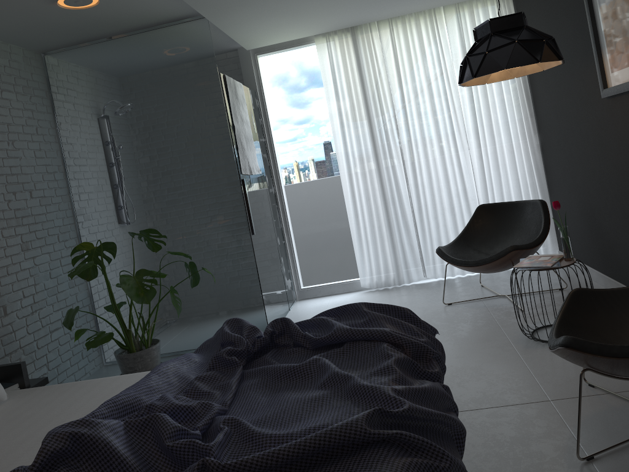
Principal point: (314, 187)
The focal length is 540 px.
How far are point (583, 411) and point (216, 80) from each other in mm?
3182

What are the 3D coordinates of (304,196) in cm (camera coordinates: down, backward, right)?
(9, -538, -9)

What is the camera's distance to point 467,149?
5.03 metres

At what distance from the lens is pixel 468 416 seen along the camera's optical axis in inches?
96.6

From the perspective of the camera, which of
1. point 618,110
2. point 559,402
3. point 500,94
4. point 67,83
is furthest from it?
point 500,94

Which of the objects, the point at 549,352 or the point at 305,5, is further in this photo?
the point at 305,5

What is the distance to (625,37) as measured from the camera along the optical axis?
2.94 metres

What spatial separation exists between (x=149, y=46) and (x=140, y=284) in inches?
76.2

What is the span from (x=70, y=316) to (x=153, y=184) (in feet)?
4.10

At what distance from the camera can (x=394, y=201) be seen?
5.14 metres

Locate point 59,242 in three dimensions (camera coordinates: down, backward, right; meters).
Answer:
(0.42, -4.11, -1.93)

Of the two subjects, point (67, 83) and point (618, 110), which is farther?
point (67, 83)

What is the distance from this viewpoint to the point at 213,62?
4.15 m

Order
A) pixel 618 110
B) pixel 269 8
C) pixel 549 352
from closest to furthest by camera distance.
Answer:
pixel 549 352 → pixel 618 110 → pixel 269 8

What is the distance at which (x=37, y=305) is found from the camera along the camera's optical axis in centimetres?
374

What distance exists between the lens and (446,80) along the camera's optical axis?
5.03 metres

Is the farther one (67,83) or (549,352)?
(67,83)

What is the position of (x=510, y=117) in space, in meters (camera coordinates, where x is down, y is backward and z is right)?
(-0.65, -4.99, 1.80)

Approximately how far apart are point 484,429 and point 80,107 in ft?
12.0

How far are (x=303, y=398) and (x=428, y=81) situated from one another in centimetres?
386

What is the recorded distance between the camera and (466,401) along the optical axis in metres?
2.61

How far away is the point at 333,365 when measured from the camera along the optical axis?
177 cm

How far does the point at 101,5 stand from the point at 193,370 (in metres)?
2.57
